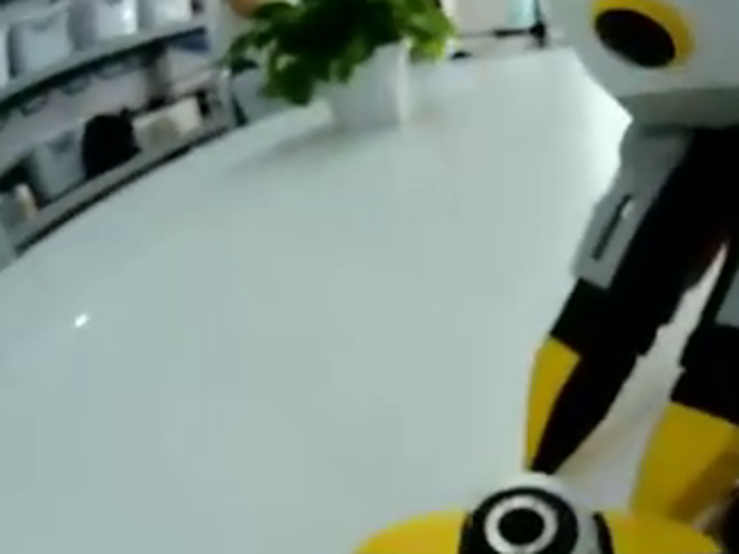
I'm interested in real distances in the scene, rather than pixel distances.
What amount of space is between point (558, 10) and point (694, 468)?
0.411 ft

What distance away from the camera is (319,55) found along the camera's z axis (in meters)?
0.680

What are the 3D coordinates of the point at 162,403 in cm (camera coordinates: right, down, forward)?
(-11.9, 6.6, 24.6)

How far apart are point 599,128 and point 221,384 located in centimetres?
48.6

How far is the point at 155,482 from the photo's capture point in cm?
19.4

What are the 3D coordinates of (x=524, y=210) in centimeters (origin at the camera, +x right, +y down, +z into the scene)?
(11.1, -5.0, 33.8)

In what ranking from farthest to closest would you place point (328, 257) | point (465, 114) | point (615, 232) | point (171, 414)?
1. point (465, 114)
2. point (328, 257)
3. point (171, 414)
4. point (615, 232)

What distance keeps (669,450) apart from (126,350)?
32.8cm

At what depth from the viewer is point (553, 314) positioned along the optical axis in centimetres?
22.1

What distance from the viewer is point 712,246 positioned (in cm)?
13.2

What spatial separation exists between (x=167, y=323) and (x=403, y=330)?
187 millimetres

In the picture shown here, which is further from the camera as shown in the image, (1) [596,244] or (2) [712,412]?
(1) [596,244]

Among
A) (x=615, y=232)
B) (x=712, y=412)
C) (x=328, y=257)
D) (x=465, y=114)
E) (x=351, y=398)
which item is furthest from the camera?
(x=465, y=114)

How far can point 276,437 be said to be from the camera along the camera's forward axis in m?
0.201

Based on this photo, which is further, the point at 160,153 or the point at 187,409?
the point at 160,153

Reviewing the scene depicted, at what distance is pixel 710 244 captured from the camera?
131mm

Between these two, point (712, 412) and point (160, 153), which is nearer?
point (712, 412)

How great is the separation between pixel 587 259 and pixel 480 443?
0.254 feet

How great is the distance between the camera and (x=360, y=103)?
742 mm

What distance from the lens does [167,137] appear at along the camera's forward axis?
89.78 inches

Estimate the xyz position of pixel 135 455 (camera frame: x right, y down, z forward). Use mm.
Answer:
(-125, 84, 214)

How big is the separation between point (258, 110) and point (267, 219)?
0.949 metres

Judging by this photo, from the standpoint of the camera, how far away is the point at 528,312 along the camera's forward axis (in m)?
0.229
